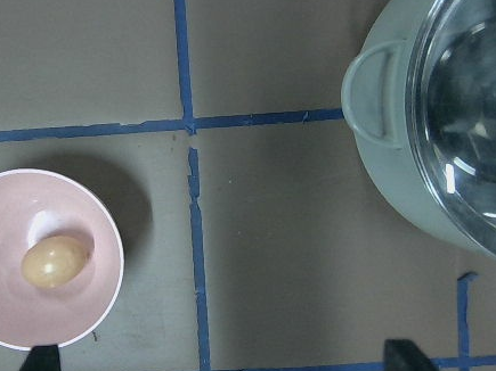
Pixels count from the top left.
width across the egg located at [56, 262] (centimetres) = 4.3
the egg located at [56, 262] end-to-end length (centimetres) = 6.3
the egg located at [56, 262] distance from lens (centimetres) = 45.3
